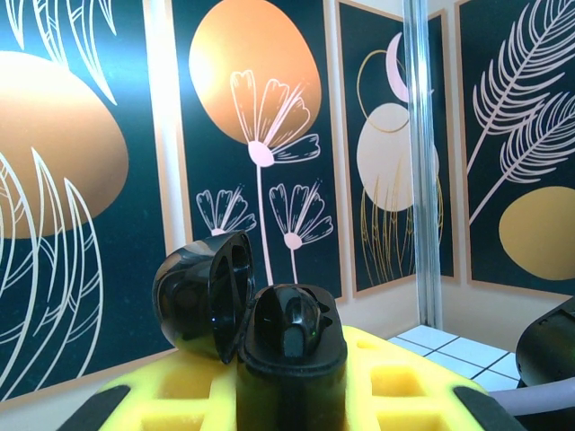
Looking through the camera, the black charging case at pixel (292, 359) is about 6.0 centimeters away.
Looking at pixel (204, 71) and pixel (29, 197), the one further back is pixel (204, 71).
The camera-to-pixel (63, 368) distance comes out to 46.4 centimeters.
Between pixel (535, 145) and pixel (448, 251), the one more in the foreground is pixel (535, 145).
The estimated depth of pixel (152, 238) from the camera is 52.6 centimeters.
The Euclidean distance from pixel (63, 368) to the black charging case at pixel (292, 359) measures 53.0 centimeters.
